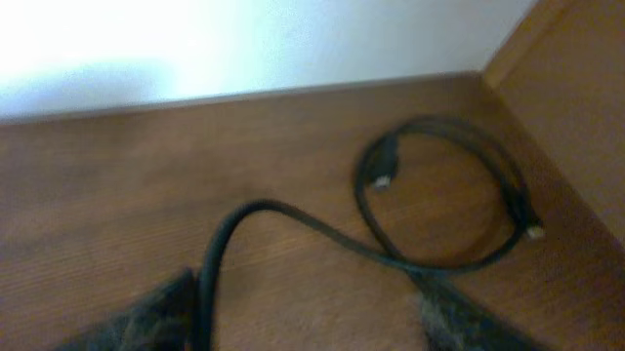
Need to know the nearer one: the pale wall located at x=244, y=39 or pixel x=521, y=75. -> The pale wall located at x=244, y=39 is closer.
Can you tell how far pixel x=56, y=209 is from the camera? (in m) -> Roughly 0.198 metres from the viewpoint.
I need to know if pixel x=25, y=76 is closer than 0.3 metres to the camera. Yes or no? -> Yes.
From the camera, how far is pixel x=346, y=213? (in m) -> It's roughly 0.232 metres from the lens.
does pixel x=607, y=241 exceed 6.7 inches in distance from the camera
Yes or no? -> Yes.
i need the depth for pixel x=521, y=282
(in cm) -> Depth: 22.5 centimetres.
